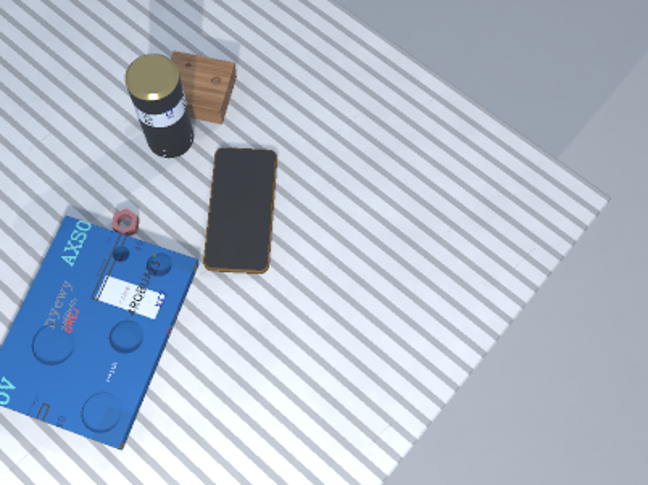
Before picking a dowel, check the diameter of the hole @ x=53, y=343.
4.4 cm.
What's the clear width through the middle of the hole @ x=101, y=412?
3.9 cm.
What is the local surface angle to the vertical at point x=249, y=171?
90°.
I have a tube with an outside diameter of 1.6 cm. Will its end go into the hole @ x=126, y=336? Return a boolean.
True
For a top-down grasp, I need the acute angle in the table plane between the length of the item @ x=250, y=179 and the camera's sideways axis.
87°.
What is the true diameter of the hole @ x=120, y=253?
1.8 cm.
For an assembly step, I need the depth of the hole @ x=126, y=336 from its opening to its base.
0.8 cm.
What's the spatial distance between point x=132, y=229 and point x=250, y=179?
13.8 cm.
